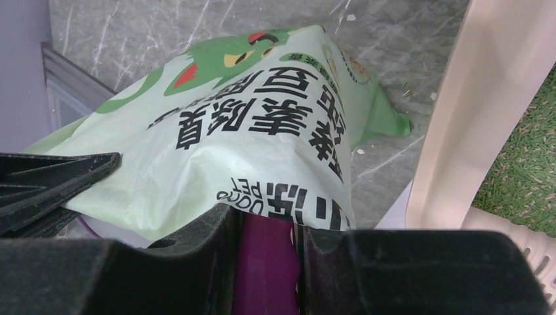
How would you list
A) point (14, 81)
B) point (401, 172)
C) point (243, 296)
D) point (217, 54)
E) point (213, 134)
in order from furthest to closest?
1. point (14, 81)
2. point (401, 172)
3. point (217, 54)
4. point (213, 134)
5. point (243, 296)

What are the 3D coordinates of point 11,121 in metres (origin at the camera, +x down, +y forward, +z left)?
(-0.069, 0.565, 0.545)

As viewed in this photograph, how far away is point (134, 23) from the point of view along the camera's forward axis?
41.8 centimetres

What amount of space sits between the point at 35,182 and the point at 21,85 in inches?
22.28

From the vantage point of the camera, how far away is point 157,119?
0.604 ft

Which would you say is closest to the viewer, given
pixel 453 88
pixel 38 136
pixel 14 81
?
pixel 453 88

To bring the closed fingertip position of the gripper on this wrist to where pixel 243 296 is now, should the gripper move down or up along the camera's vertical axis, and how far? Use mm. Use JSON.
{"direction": "down", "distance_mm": 24}

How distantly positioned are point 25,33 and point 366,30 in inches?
23.62

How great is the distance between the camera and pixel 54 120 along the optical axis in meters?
0.625

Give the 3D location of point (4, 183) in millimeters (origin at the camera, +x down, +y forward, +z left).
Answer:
(15, 151, 150)

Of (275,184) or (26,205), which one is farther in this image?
(26,205)

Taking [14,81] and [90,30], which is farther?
[14,81]

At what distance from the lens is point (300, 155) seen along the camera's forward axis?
0.108 meters

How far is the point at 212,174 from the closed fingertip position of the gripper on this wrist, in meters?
0.042

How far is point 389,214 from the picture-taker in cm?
33.2

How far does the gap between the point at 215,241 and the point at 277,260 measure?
24mm

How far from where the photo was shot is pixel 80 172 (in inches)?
6.21

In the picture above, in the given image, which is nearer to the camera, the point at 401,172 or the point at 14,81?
the point at 401,172

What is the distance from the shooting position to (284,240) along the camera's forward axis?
97 millimetres

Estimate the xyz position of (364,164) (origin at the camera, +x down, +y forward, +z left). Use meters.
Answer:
(0.010, 0.331, -0.094)

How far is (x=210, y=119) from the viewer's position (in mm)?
130

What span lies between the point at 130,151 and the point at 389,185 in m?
0.268

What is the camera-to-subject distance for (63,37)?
1.670ft

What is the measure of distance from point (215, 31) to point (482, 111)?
0.313m

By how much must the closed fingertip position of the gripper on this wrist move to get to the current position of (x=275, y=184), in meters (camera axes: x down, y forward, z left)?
(-0.009, -0.048, -0.003)

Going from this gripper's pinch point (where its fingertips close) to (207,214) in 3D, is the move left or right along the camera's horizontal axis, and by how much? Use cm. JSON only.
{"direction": "left", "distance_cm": 2.2}

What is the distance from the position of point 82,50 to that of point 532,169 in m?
0.658
